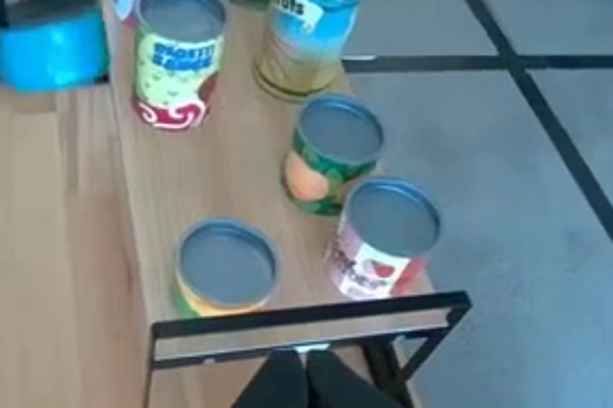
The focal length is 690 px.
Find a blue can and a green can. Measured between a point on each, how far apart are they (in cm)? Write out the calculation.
Blue can: pixel (52, 41), depth ≈ 35.6 cm
Green can: pixel (336, 139), depth ≈ 46.3 cm
Offset in the image plane ≈ 16.7 cm
Depth offset = 46.3 - 35.6 = 10.7 cm
Distance = √(offset in the image plane² + depth offset²) = √(16.7² + 10.7²) = 19.8 cm
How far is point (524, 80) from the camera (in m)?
2.283
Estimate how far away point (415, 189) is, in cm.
44.3
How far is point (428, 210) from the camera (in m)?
0.437
